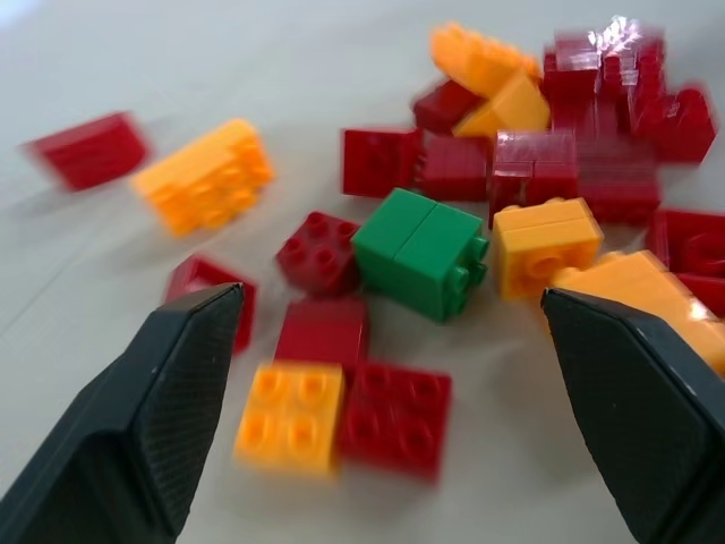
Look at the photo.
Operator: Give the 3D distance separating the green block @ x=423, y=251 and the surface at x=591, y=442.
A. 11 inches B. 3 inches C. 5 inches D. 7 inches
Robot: B
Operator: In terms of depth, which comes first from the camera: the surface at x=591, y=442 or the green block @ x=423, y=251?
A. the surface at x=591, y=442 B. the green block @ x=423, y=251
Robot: A
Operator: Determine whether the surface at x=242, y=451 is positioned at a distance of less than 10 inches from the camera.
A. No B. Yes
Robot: B
